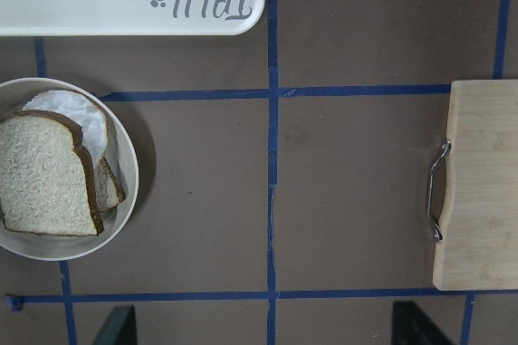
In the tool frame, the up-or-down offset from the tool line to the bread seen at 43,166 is 2.2 centimeters up.
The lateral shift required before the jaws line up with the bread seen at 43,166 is 20.4 centimeters to the left.
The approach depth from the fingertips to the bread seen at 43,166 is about 27.7 centimeters.
